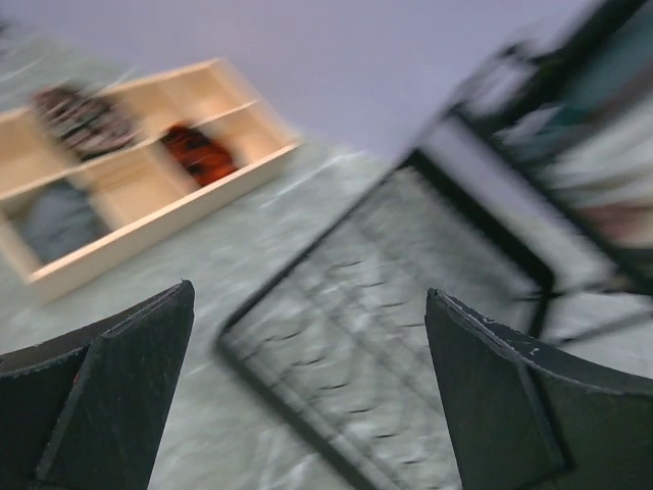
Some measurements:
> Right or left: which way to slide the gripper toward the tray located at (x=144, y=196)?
left
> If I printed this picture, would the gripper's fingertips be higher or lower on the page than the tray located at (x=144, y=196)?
lower
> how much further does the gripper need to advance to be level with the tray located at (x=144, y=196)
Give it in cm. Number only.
21.3
